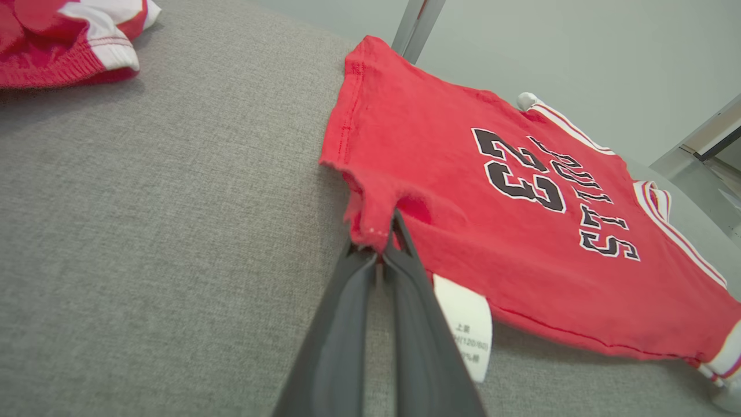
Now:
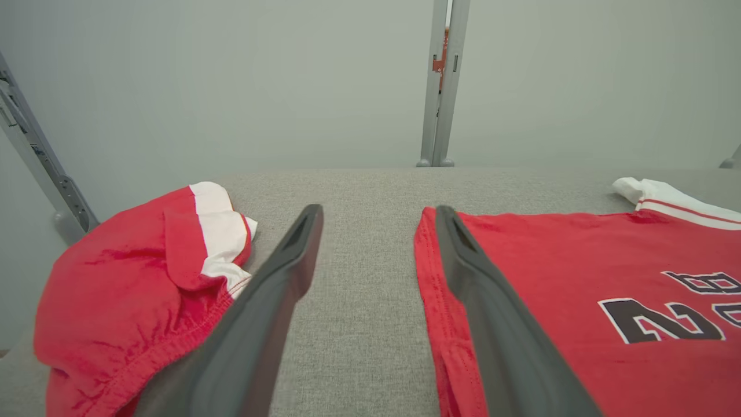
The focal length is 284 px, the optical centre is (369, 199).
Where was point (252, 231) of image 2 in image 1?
[151, 14]
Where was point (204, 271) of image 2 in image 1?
[63, 9]
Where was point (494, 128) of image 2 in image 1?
[466, 58]
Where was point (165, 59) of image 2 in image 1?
out of view
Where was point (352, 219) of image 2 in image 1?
[284, 54]
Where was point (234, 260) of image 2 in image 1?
[112, 27]
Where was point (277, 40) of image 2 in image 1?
out of view
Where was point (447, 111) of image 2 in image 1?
[428, 18]
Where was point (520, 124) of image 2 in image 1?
[491, 64]
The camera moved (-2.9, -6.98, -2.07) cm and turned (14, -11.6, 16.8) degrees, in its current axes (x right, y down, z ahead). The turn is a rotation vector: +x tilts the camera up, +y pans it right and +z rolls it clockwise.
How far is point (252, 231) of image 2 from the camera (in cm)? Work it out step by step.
Match in image 1: (151, 14)
Lens distortion: too large to triangulate
Estimated depth ≈ 28.9 cm
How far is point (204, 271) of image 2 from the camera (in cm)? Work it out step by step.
Match in image 1: (63, 9)
Lens distortion: too large to triangulate
Estimated depth ≈ 21.5 cm
